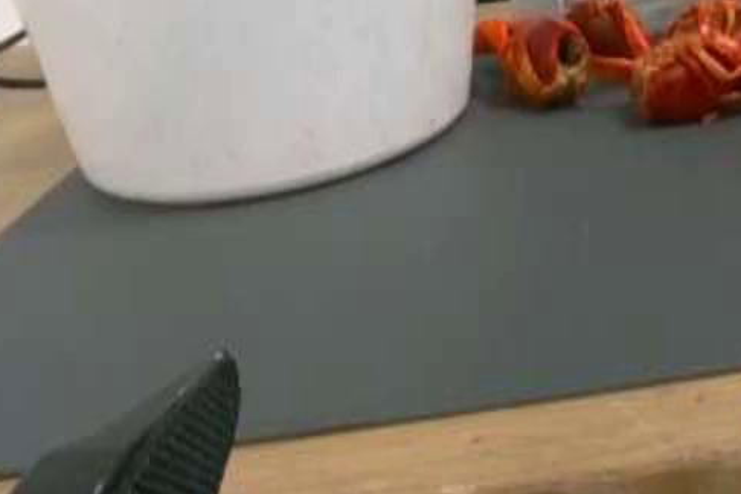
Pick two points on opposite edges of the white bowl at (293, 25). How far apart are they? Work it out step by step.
Physical size ≈ 17.5 cm
Opposite edges: (38, 55), (473, 4)
Size in pixels = √((473 - 38)² + (55 - 4)²) = 438 px
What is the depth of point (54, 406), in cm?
18.4
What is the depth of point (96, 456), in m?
0.090
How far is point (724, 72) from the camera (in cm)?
30.0
